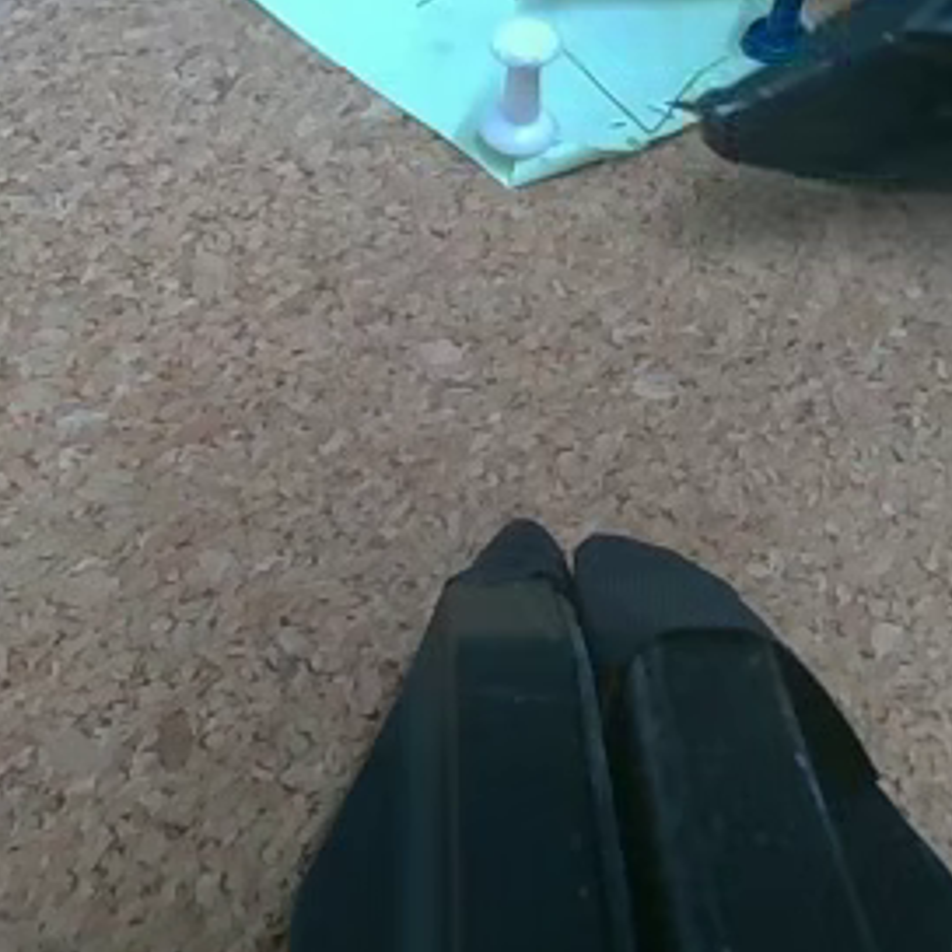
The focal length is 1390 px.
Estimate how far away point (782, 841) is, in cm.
6.5
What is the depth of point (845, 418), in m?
0.122
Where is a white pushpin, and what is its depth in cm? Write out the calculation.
Position in the image: (516, 127)
Edges: (516, 159), (522, 19)
Size in pixels = sqrt((522 - 516)^2 + (159 - 19)^2) = 140 px
True size: about 1.4 cm
Distance = focal length * true size / size in pixels = 1390 * 1.4 / 140 = 13.9 cm
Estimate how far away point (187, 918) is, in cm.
8.9
